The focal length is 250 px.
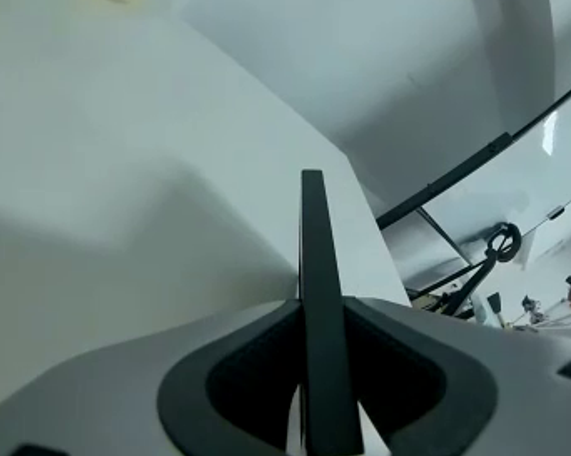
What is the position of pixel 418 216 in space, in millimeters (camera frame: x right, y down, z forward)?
(749, -47, 1316)

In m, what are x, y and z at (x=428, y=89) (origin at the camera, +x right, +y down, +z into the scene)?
(0.457, -0.435, 0.648)

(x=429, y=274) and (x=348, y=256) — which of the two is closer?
(x=348, y=256)

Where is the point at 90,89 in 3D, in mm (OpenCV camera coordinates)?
(-158, -100, 156)

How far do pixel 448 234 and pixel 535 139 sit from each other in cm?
48.0

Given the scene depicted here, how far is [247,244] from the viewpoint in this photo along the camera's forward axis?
0.218m

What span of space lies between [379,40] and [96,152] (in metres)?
0.690

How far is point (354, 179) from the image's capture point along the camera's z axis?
0.586 meters

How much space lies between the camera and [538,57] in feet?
1.526

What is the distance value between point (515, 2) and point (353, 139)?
0.714 m

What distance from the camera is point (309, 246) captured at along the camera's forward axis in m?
0.114

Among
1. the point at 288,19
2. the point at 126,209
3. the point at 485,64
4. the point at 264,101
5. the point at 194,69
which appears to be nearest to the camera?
the point at 126,209

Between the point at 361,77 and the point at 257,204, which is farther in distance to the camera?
the point at 361,77

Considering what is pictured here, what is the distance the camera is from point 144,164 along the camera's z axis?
0.174 metres

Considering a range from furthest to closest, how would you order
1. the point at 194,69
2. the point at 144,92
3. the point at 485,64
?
the point at 485,64, the point at 194,69, the point at 144,92

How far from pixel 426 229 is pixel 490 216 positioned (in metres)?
0.650

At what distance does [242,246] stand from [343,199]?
28.7 centimetres

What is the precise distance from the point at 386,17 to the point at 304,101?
32.3 cm

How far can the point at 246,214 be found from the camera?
23.6 centimetres

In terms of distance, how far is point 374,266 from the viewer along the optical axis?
0.400 m

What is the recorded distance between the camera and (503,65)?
0.566 m

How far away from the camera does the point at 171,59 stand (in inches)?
9.97

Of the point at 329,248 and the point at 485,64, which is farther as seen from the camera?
the point at 485,64
